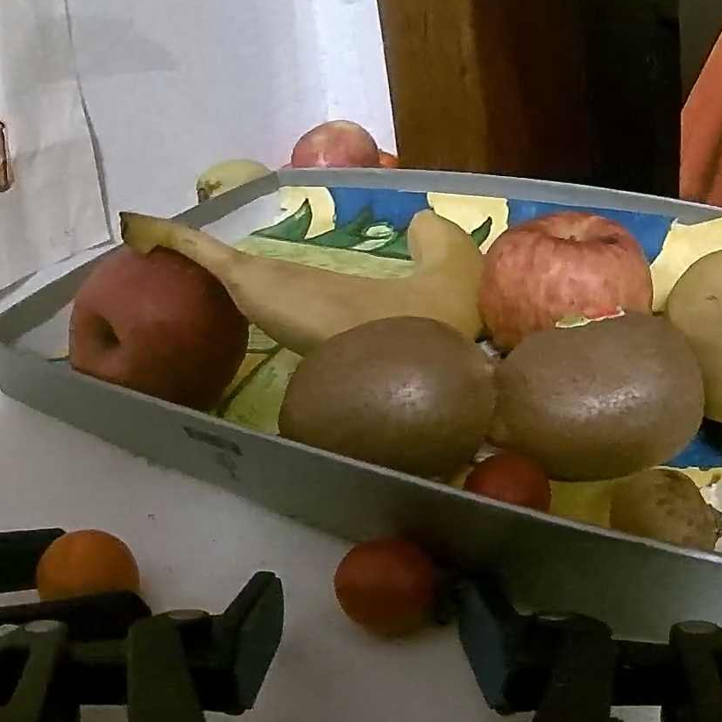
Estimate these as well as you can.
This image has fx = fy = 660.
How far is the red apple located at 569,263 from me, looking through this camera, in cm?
21.5 centimeters
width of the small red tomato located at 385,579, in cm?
2.6 centimeters
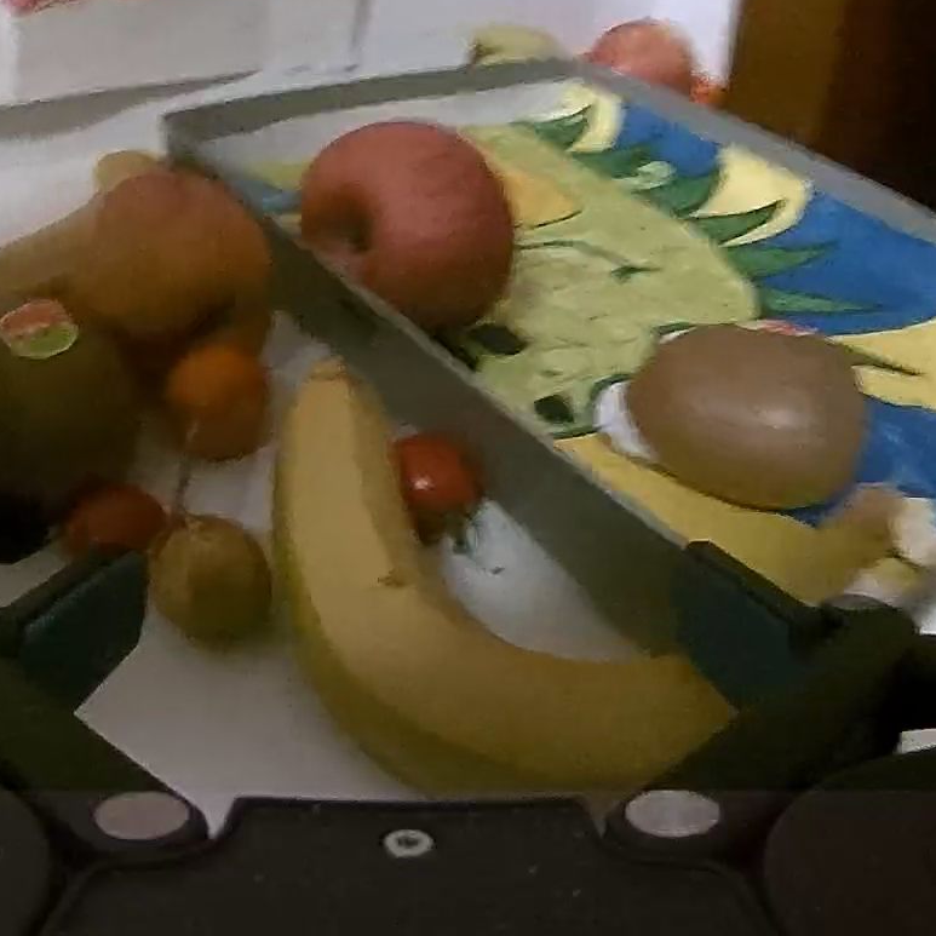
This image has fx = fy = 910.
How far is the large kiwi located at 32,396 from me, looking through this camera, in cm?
20.8 centimeters
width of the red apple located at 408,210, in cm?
7.2 centimeters
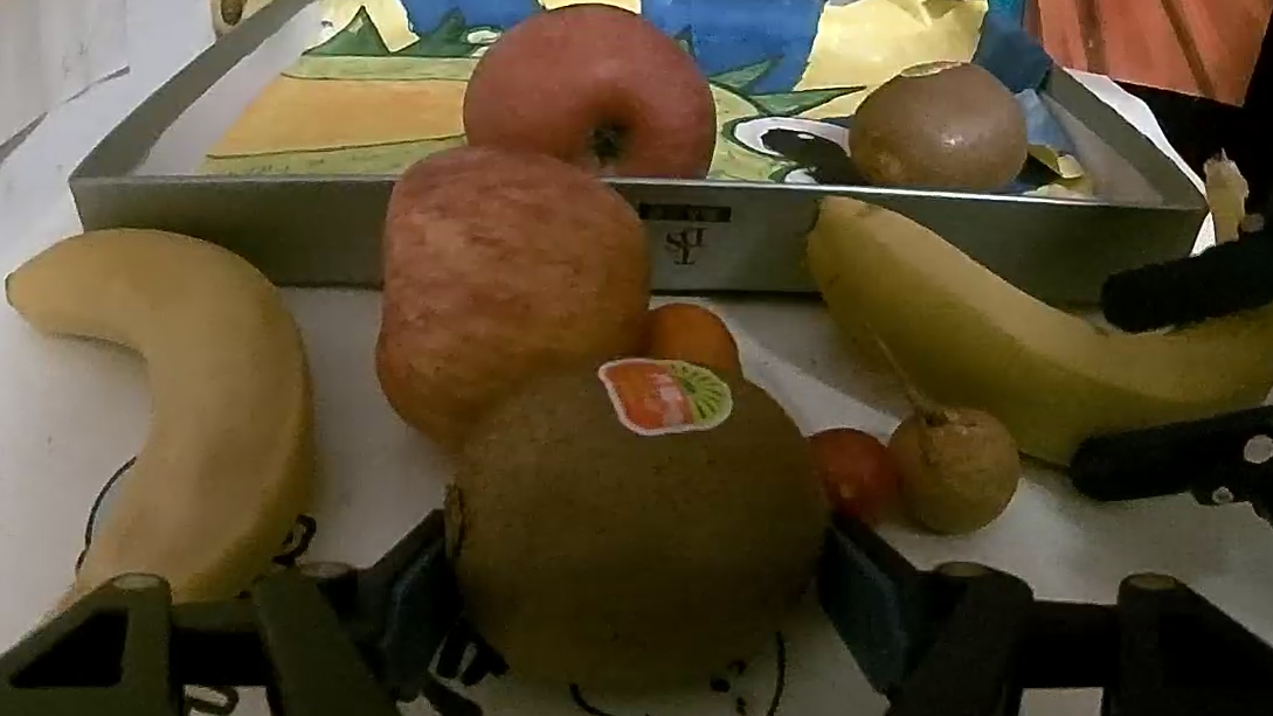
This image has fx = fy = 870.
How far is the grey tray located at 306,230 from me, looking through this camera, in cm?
22.5 centimeters
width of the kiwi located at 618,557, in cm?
6.0 centimeters
